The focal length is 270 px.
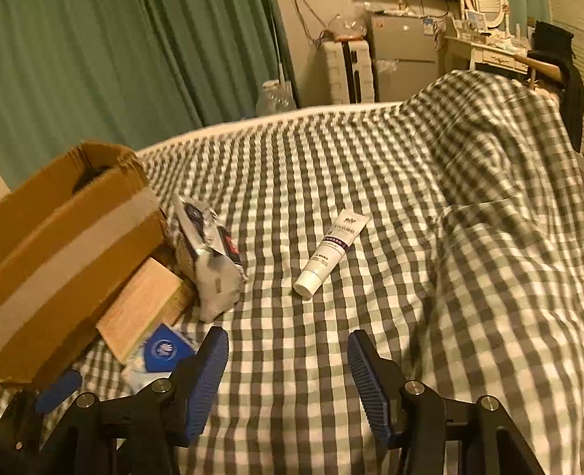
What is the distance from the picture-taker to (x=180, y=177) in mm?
400

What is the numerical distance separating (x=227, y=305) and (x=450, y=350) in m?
0.19

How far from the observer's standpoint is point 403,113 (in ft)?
1.25

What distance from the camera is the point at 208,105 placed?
196.8 cm

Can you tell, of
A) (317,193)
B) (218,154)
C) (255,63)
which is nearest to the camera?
(317,193)

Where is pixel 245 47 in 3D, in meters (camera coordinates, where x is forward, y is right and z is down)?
(1.620, -0.331, -1.409)

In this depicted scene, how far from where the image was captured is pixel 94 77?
926 mm

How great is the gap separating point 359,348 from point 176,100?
2.27m

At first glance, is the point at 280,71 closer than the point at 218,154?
No

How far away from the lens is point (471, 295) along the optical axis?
0.15 m

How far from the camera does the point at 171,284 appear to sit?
0.24 metres

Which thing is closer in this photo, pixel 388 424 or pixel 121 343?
pixel 388 424

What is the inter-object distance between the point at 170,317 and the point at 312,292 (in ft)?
0.45

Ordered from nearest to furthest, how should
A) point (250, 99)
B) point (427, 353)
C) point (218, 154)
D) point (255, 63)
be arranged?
point (427, 353)
point (218, 154)
point (255, 63)
point (250, 99)

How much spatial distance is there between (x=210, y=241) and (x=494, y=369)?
0.744 ft

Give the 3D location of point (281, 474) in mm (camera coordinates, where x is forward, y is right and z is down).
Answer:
(137, -7, 166)

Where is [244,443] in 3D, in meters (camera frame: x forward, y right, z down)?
(0.156, -0.035, 0.151)

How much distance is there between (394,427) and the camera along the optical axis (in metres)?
0.06

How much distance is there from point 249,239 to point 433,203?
0.21 metres

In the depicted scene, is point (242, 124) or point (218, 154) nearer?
point (218, 154)

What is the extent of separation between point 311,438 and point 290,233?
0.20 meters

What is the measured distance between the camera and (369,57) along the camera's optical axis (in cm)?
127.7

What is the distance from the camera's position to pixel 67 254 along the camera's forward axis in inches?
7.09
